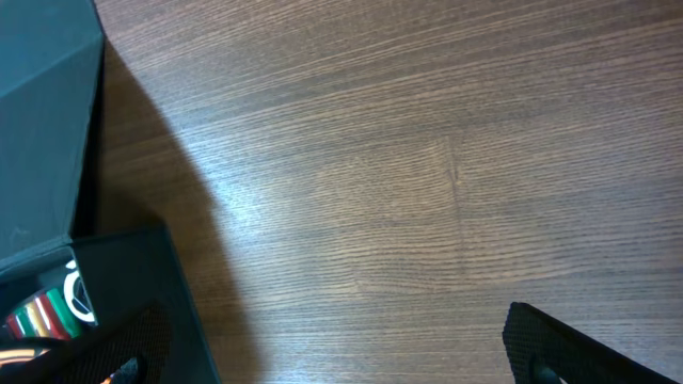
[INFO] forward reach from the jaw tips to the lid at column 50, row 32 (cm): 25.6
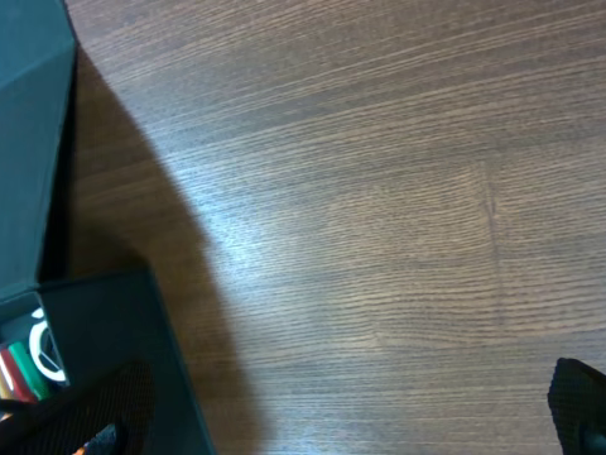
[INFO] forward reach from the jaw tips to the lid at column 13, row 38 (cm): 25.7
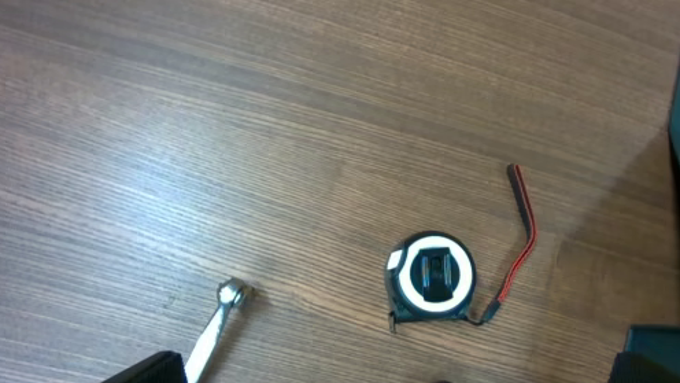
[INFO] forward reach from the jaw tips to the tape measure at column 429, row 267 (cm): 15.1
